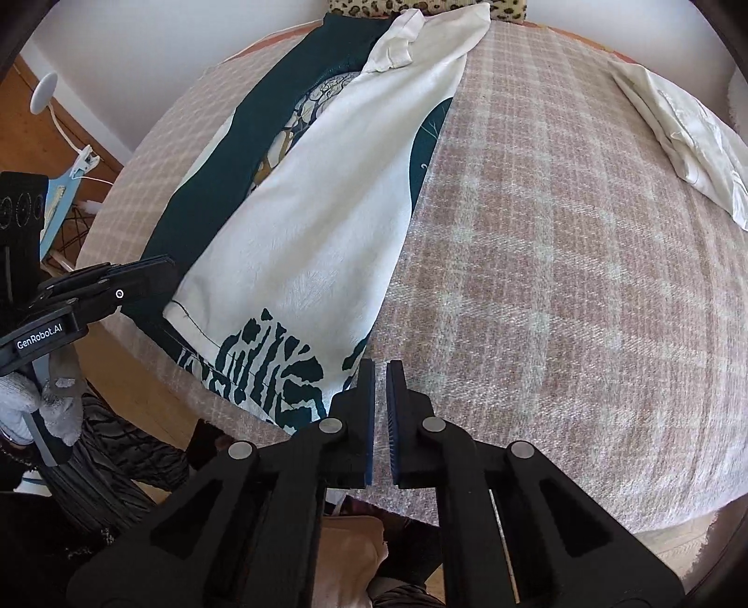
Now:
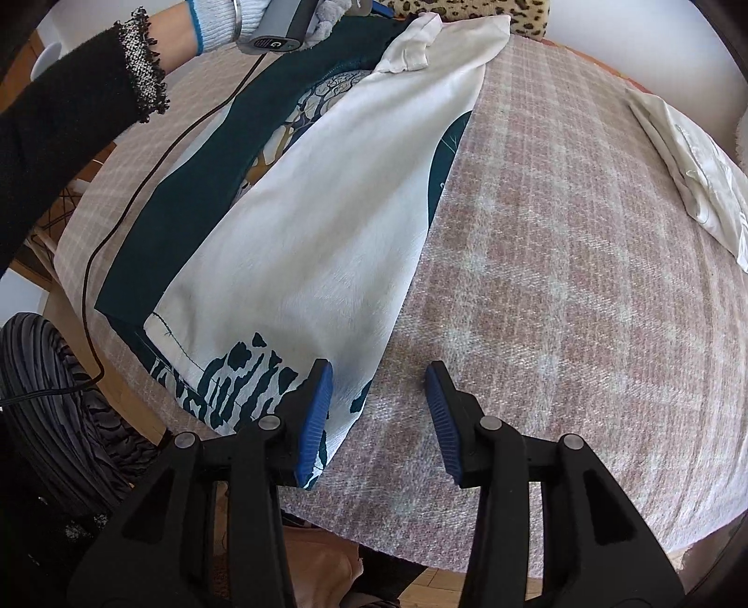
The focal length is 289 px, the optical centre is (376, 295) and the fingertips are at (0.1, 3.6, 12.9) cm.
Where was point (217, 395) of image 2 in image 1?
[234, 368]
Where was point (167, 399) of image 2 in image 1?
[194, 384]
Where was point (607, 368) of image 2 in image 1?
[599, 324]
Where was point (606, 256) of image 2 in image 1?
[591, 220]
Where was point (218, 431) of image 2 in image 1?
[241, 407]
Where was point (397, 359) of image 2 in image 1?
[397, 324]
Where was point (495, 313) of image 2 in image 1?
[484, 278]
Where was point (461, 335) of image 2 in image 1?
[453, 299]
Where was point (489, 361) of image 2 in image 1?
[481, 321]
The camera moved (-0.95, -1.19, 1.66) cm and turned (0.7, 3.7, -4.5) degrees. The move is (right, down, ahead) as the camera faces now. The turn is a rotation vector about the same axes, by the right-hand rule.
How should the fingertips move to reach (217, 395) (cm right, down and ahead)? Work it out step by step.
Match in image 1: (234, 368)
Lens distortion: too large to triangulate
Depth by eye: about 12.8 cm
Right of the camera: about -8.3 cm
Down from the camera: about 5.2 cm
From the fingertips = (right, down, depth) - fingertips = (-8.3, 5.2, 12.8) - (0.1, 3.6, 12.9) = (-8.4, 1.6, -0.1) cm
Between the fingers? no
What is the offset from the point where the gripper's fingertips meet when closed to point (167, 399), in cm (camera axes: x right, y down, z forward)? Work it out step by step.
Match in image 1: (194, 384)
Lens distortion: too large to triangulate
Depth by eye: about 13.5 cm
Right of the camera: about -12.9 cm
Down from the camera: about 6.4 cm
From the fingertips = (right, down, depth) - fingertips = (-12.9, 6.4, 13.5) - (0.1, 3.6, 12.9) = (-13.0, 2.8, 0.6) cm
Between the fingers? no
